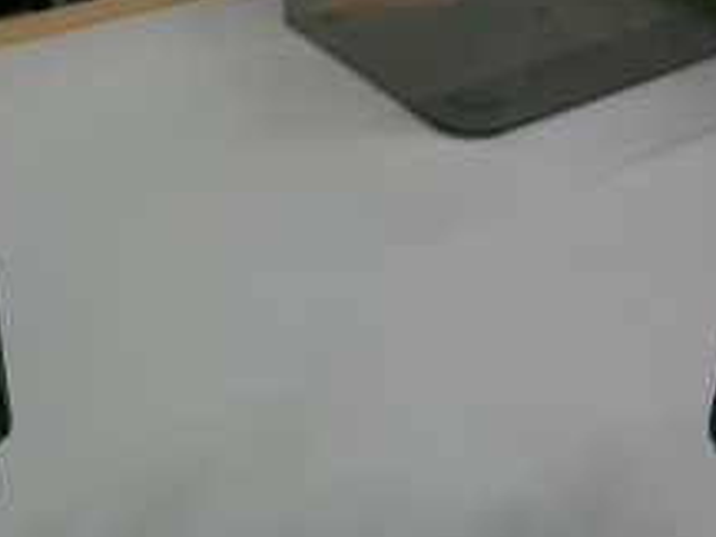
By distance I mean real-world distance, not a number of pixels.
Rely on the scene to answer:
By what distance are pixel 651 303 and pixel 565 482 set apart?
0.072 m

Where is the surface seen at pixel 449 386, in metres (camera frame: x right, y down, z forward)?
(0.024, 0.032, 0.198)

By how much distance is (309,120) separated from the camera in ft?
1.003

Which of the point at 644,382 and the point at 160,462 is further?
the point at 644,382

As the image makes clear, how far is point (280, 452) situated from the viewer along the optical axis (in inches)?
7.14

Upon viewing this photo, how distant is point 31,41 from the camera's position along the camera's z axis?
14.86 inches

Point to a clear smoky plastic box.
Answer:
[452, 74]

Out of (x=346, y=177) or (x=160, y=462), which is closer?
(x=160, y=462)

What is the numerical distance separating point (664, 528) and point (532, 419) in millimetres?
38

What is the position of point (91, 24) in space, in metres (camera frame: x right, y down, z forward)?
(-0.150, -0.137, 0.393)

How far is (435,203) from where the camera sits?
260mm

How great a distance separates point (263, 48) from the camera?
36.1 cm

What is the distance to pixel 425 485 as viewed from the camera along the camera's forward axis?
0.175 metres

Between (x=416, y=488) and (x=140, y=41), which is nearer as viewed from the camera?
(x=416, y=488)

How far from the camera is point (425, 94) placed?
294mm

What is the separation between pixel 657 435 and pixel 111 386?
0.145m

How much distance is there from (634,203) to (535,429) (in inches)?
4.27

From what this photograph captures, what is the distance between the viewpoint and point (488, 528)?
16.7cm
